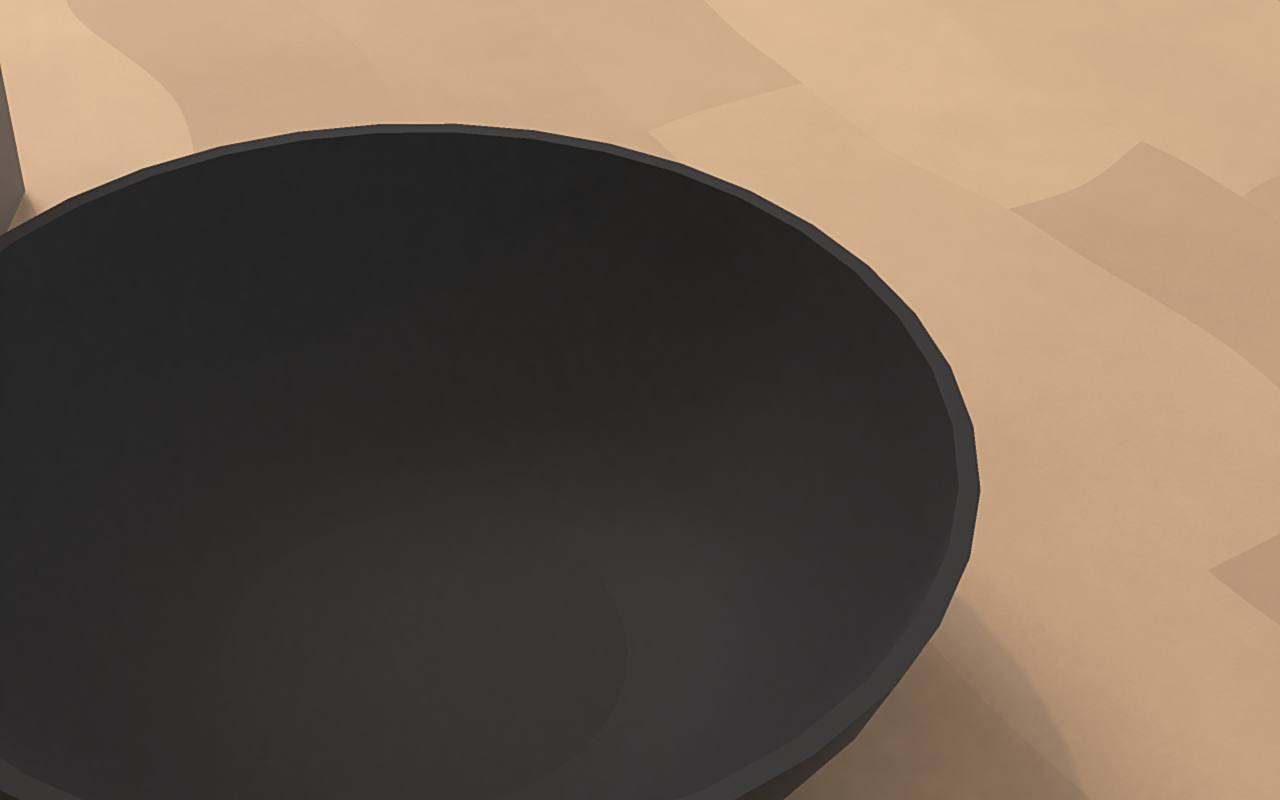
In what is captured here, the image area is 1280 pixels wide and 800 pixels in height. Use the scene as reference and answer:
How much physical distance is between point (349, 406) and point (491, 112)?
129 mm

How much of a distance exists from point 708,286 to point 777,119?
0.430 feet

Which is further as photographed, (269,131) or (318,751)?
(269,131)

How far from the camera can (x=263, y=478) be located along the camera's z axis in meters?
0.304

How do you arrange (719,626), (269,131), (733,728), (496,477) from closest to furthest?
(733,728)
(719,626)
(496,477)
(269,131)

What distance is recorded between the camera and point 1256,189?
0.410 metres

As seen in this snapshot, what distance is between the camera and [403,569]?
294 millimetres

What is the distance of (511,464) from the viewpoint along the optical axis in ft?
1.025

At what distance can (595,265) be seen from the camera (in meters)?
0.313

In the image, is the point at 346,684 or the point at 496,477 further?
the point at 496,477

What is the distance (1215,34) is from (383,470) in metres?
0.278

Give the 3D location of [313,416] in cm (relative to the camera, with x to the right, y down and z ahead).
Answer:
(-5.7, 0.3, 31.0)

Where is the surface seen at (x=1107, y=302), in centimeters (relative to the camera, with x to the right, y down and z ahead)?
(9.8, -2.1, 37.2)

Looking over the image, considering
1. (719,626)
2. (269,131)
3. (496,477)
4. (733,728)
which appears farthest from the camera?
(269,131)

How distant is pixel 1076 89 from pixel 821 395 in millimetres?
192

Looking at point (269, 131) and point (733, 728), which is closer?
point (733, 728)

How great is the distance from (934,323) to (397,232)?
115 mm

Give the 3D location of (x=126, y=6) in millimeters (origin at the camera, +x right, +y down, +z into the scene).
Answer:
(-131, -101, 453)

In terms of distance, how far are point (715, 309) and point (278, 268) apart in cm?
7.7

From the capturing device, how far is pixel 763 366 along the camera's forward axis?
0.298 meters

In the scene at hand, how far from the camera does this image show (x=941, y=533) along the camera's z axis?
0.241 metres

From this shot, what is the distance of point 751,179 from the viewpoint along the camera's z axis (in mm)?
403

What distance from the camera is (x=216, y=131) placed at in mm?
407
